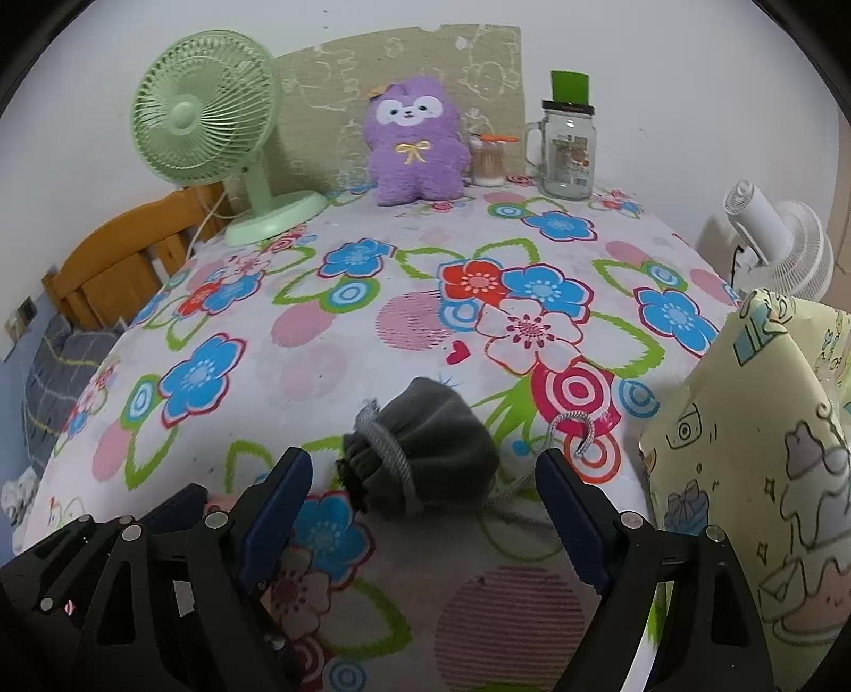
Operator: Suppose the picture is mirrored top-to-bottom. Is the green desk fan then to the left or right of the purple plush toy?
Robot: Left
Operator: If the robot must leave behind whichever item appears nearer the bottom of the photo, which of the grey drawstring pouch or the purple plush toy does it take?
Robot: The purple plush toy
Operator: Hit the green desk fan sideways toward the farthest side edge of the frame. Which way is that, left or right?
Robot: Right
